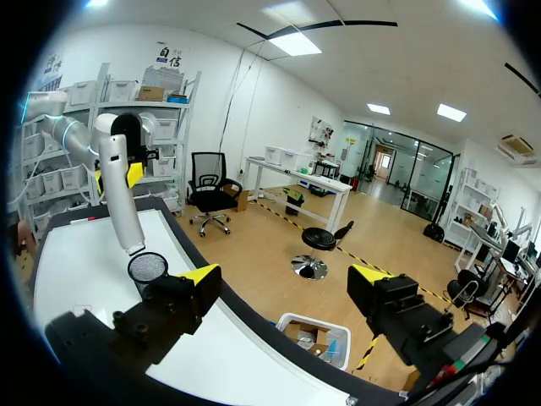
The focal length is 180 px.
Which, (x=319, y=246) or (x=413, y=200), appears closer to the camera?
(x=319, y=246)

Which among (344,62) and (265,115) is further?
(265,115)

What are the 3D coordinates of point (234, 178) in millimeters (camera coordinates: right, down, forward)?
(-844, -457, 3142)

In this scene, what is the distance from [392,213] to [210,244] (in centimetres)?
447.5

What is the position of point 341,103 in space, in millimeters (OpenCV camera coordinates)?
(1850, -3069, 4659)

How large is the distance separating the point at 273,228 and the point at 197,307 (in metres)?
2.296

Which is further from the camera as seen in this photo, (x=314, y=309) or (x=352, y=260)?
(x=352, y=260)

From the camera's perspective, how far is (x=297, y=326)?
2.482 ft

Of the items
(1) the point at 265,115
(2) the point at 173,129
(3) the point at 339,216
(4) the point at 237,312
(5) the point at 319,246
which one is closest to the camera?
(4) the point at 237,312

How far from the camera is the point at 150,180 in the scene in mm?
1629

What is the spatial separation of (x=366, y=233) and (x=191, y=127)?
3.230m

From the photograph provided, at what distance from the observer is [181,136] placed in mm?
2084

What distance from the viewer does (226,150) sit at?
2.836m

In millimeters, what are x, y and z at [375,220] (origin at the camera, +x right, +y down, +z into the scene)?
(2007, 362, 3393)

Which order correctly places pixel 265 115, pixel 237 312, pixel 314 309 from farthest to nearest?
pixel 265 115 → pixel 314 309 → pixel 237 312

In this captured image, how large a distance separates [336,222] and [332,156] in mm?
3872

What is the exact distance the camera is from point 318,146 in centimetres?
488.5

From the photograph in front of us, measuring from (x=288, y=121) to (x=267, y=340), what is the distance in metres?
3.995

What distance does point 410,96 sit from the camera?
2.440 meters

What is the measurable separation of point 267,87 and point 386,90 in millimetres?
2518

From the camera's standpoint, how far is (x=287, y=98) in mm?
3409

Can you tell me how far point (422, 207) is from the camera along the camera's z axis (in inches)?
180.37

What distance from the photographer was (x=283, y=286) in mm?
1408
